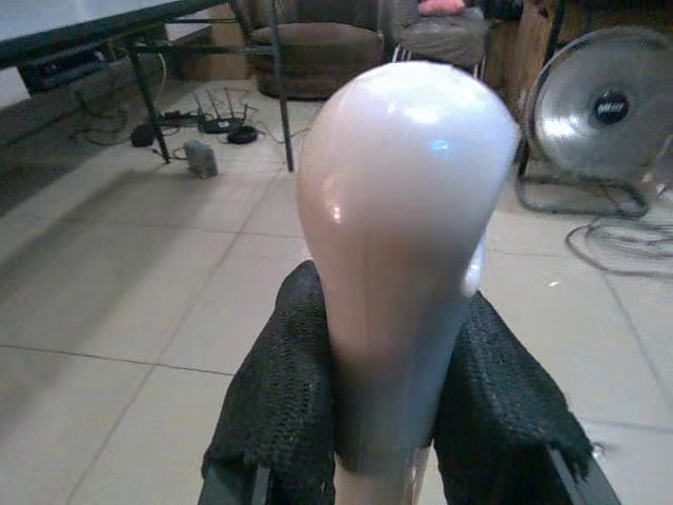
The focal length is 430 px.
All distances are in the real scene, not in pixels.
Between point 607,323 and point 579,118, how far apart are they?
572 mm

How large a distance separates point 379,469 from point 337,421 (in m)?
0.017

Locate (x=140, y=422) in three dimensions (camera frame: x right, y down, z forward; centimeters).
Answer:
(-36.8, 31.0, 77.8)

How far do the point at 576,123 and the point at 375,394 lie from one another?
1.301 meters

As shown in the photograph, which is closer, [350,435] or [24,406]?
[350,435]

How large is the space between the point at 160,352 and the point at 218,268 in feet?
0.907

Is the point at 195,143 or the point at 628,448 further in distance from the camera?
the point at 195,143

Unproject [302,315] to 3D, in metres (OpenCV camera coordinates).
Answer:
(-0.006, 0.010, 0.070)

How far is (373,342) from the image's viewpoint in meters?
0.059

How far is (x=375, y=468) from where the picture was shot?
0.079 meters

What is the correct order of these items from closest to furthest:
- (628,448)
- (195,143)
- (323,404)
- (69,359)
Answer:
(323,404)
(628,448)
(69,359)
(195,143)

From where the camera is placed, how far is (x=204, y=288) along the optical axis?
3.408 feet

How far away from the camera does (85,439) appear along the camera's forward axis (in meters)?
0.763

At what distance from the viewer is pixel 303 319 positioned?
6.9cm

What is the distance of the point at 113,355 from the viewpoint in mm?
893

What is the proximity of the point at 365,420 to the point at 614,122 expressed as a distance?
1.313 meters

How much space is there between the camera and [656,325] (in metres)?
0.875

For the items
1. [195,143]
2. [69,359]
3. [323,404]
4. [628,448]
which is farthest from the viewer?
[195,143]

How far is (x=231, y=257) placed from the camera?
1.134 meters

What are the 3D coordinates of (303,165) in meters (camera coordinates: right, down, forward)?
(-0.006, -0.013, 0.064)

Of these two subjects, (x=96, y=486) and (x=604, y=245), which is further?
(x=604, y=245)

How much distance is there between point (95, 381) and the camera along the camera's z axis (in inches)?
33.39

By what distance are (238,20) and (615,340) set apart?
1.239m
